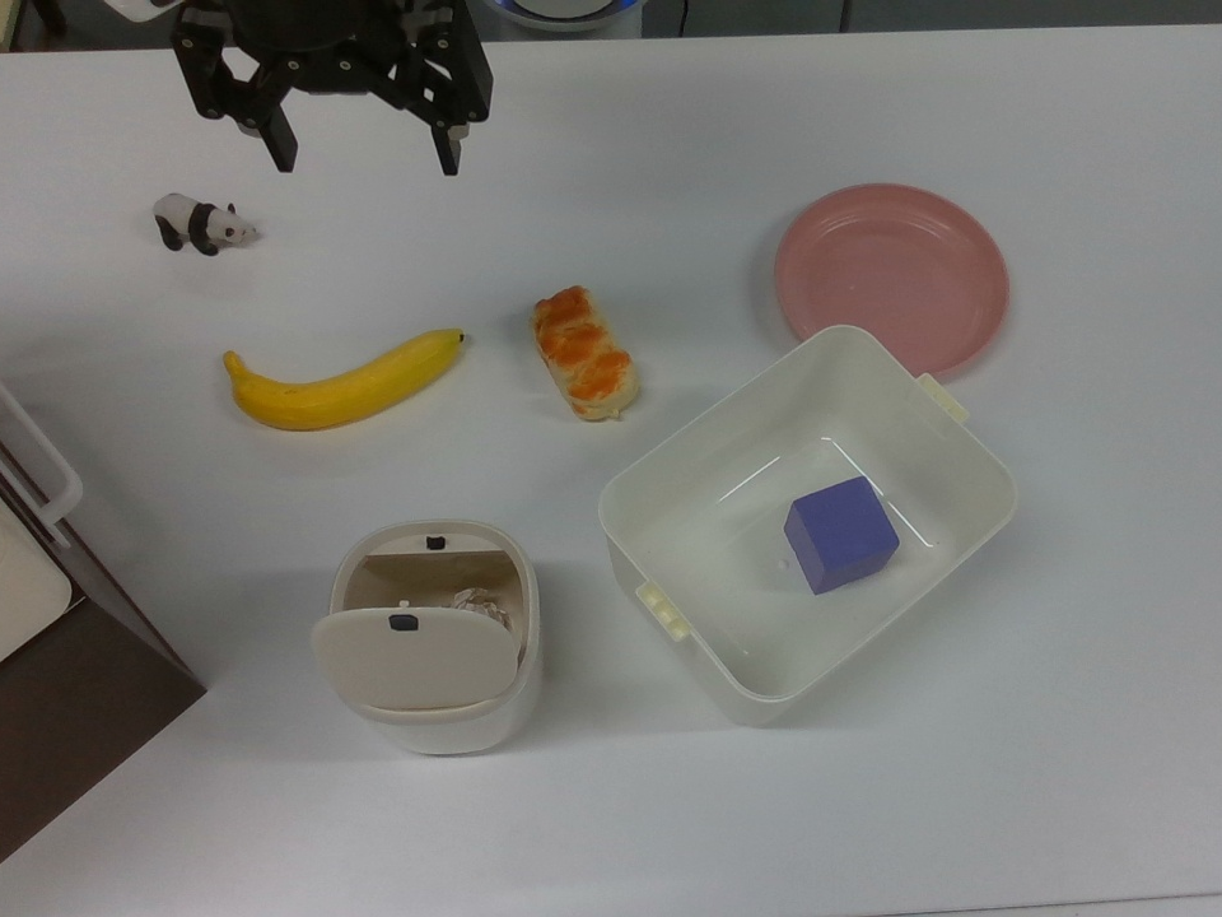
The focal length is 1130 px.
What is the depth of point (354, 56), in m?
0.549
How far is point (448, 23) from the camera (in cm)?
54.2
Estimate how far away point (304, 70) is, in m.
0.555
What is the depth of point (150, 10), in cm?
44.6
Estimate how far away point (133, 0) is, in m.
0.438
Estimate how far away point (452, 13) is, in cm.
54.5
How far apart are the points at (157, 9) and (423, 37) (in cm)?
13.3
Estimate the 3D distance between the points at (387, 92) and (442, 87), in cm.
3.8
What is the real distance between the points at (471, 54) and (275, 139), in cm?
12.5
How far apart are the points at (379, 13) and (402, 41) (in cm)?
2.2
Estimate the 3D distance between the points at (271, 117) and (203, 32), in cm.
6.2
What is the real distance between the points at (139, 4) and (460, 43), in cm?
15.3
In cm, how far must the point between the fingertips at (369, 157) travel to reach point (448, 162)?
5.0
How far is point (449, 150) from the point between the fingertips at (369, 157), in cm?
5.1
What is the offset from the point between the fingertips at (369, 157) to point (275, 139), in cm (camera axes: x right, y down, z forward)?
-4.4, -0.3, -2.6
